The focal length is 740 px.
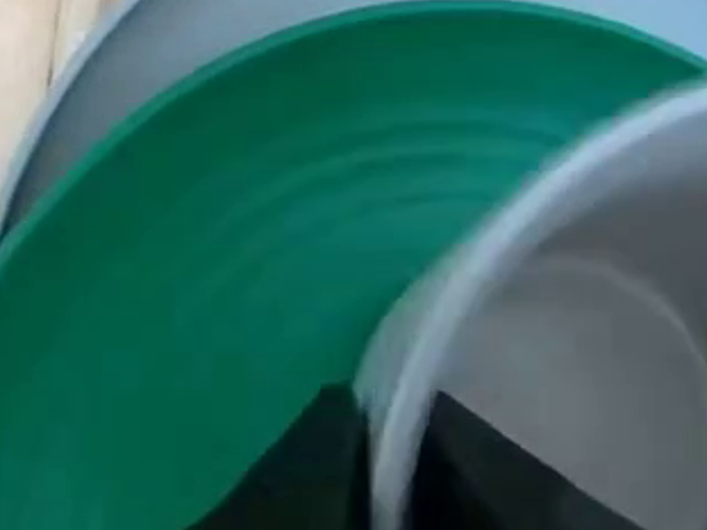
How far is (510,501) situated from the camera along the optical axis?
6.9 centimetres

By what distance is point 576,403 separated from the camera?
145 mm

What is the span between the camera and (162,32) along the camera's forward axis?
0.576ft

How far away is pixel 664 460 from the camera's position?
14.9cm

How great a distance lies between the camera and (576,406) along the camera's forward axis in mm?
145

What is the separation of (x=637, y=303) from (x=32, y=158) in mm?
133

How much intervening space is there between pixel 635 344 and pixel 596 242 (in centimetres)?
2.4

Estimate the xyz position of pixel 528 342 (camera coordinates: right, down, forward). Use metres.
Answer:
(0.033, 0.015, 0.142)

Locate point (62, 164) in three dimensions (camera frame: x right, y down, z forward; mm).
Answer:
(-67, -23, 164)

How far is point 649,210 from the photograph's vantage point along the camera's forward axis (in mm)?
130

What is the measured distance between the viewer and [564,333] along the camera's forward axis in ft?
0.472

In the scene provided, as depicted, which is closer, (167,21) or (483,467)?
(483,467)

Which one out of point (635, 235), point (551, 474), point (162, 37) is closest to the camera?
point (551, 474)

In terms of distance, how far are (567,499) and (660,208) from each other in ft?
0.244

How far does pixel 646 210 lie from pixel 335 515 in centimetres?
8.8

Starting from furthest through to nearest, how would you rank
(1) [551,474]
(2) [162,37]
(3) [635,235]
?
(2) [162,37]
(3) [635,235]
(1) [551,474]

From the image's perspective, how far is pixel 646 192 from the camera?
125 millimetres

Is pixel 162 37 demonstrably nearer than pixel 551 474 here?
No

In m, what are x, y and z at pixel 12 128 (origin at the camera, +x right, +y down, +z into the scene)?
(-0.081, -0.032, 0.169)

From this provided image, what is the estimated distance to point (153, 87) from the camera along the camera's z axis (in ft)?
0.566
